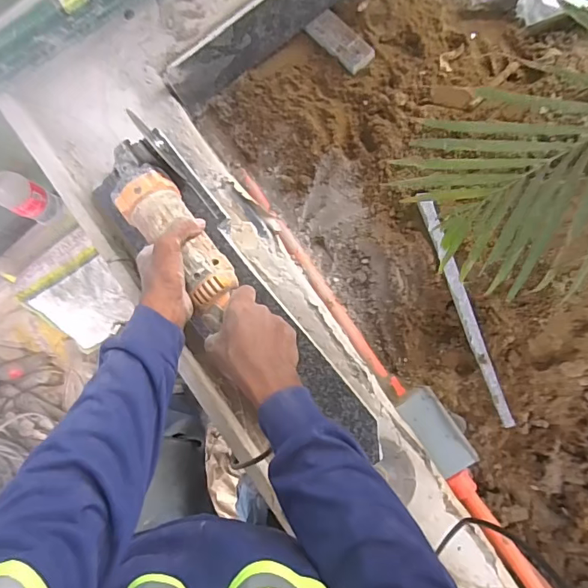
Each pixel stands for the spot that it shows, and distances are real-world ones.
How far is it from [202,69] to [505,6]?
46.8 centimetres

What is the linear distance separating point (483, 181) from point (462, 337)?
22.1 centimetres

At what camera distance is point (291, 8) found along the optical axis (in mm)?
658

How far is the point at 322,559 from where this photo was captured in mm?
353

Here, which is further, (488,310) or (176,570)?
(488,310)

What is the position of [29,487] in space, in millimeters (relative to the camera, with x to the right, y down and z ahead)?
(-197, 144, 329)

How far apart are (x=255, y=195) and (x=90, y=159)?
24.4cm

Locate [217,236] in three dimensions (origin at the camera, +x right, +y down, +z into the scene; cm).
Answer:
(-10.1, -7.5, 59.9)

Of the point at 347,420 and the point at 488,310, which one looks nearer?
the point at 347,420

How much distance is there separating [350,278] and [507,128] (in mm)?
294

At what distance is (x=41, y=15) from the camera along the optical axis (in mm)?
580

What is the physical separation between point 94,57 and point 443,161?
1.711 feet

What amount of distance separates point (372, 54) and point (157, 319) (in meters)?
0.51

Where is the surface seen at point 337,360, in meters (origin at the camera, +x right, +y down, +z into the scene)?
(0.057, 0.088, 0.598)

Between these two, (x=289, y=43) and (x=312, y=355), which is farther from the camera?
(x=289, y=43)

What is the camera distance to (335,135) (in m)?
0.69

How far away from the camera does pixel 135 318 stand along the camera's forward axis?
0.47 metres

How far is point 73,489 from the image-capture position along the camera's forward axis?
339 mm

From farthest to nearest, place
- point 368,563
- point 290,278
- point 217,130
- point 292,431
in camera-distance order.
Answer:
point 217,130 → point 290,278 → point 292,431 → point 368,563

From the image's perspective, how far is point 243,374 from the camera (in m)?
0.45

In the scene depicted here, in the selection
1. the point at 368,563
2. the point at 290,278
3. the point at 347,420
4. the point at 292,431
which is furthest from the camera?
the point at 290,278

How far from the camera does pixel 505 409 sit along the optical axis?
0.65 meters

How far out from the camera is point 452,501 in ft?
1.87
